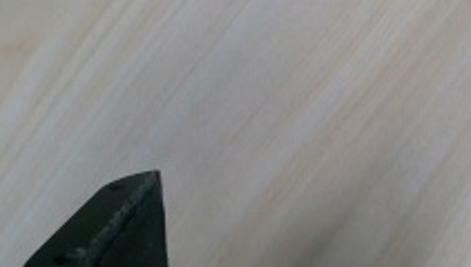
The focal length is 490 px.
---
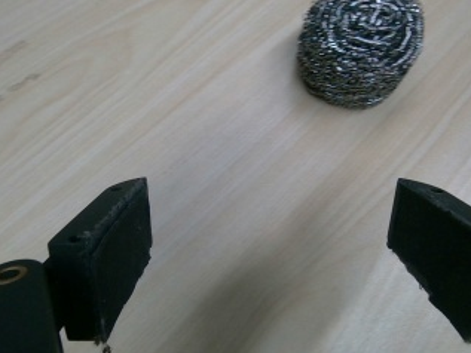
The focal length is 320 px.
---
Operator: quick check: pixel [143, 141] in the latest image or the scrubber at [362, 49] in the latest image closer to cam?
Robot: the scrubber at [362, 49] in the latest image
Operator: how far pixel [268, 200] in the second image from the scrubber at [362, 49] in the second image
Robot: 8.1cm
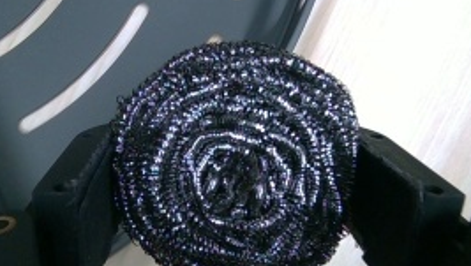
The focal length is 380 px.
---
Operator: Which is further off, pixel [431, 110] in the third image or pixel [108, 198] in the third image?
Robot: pixel [431, 110] in the third image
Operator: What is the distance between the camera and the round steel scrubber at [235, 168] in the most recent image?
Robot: 8.3cm
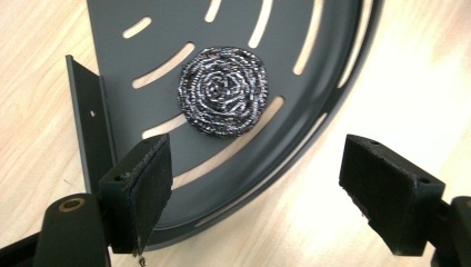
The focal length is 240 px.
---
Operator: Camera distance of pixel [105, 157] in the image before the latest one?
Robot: 8.2cm
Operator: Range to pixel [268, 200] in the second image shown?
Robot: 15.8cm
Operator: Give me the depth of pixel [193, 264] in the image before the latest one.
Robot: 8.4cm
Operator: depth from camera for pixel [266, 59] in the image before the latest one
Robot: 8.4cm
